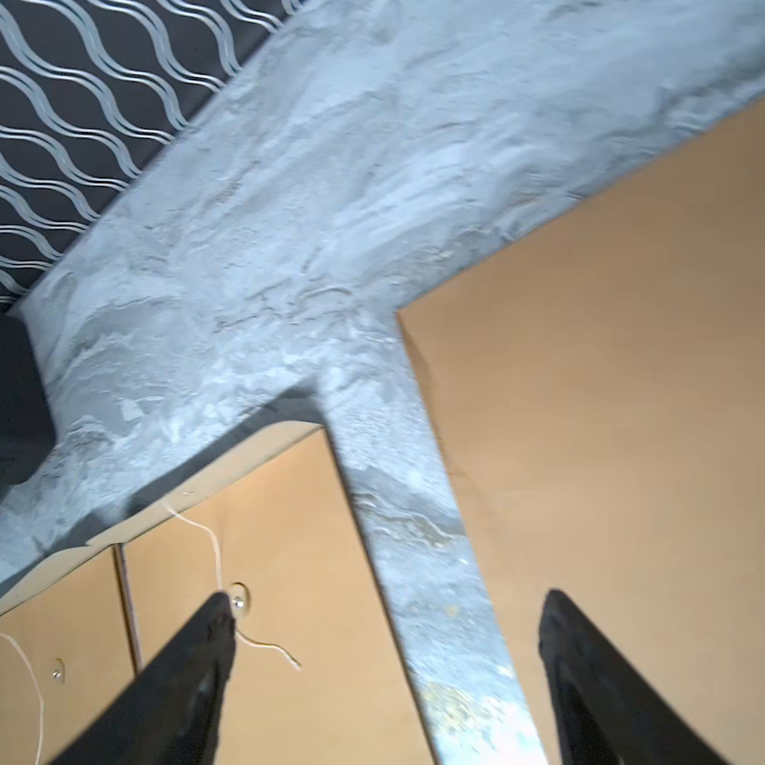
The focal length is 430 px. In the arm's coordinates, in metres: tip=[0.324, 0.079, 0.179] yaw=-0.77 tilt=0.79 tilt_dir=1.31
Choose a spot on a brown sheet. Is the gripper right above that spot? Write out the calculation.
Brown sheet: at (720, 378)
Where the gripper would land: (521, 529)
Gap right in the picture ≈ 0.100 m
Gap up in the picture ≈ 0.072 m
Picture right, in the arm's axes = (cos(yaw), sin(yaw)) = (cos(-0.77), sin(-0.77)) = (0.718, -0.696)
Picture up, in the arm's axes = (-sin(yaw), cos(yaw)) = (0.696, 0.718)
Move = gap right × picture right + gap up × picture up = 0.100 × (0.718, -0.696) + 0.072 × (0.696, 0.718) = (0.122, -0.018) m
New position = tip + move = (0.324, 0.079) + (0.122, -0.018) = (0.446, 0.061) m
Length of the move = √(0.122² + (-0.018)²) = 0.123 m
Lined up (within 0.02 m)? 0.123 ≥ 0.02, so no
